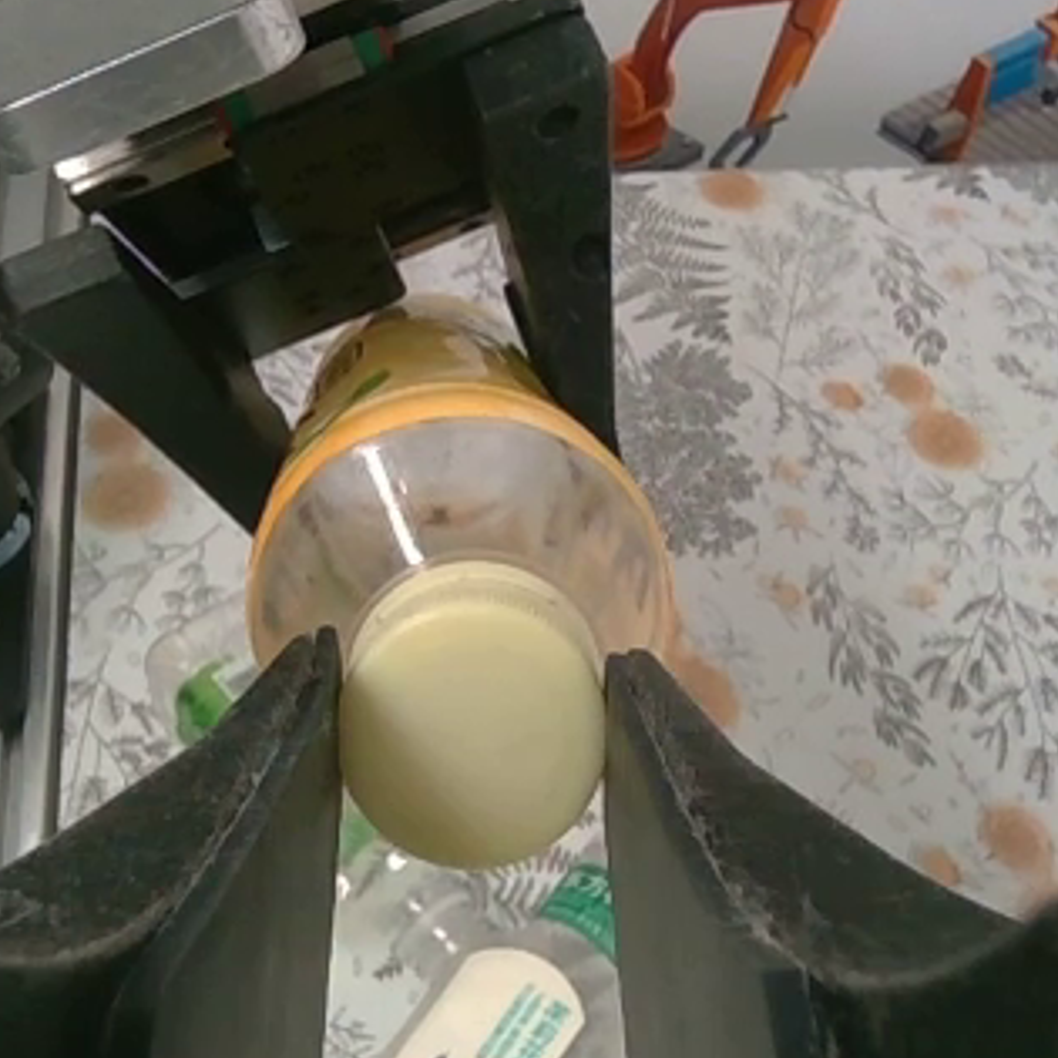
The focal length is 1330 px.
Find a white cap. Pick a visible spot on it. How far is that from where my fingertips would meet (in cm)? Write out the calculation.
Where the fingertips would meet: at (478, 675), depth ~ 14.9 cm
White cap: at (475, 703), depth ~ 13.9 cm
Forward = object depth - fingertip depth = 13.9 - 14.9 = -1.0 cm
Right of the fingertips ~ 0.0 cm
Down from the fingertips ~ 0.2 cm
Straight-line distance = sqrt(forward**2 + right**2 + down**2) = sqrt((-1.0)**2 + 0.0**2 + 0.2**2) = 1.0 cm
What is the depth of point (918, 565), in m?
0.62
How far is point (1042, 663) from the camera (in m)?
0.59
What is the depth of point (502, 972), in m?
0.42
